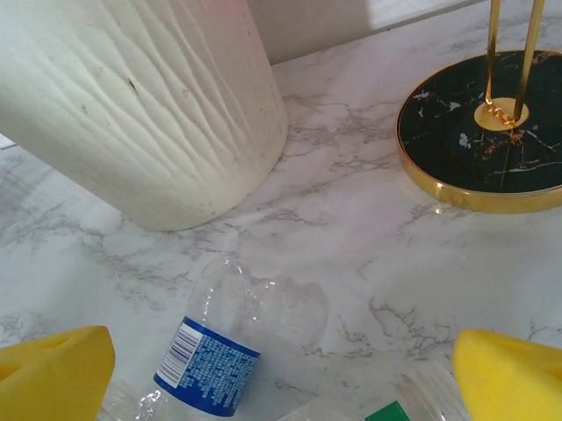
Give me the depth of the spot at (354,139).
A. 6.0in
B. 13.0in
B

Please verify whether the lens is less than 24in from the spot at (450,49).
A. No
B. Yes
B

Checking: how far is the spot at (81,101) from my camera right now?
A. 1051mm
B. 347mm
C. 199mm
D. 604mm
C

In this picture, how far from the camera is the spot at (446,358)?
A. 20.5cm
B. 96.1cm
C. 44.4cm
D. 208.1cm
A

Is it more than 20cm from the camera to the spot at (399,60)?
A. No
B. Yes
B

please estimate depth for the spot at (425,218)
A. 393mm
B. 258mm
B

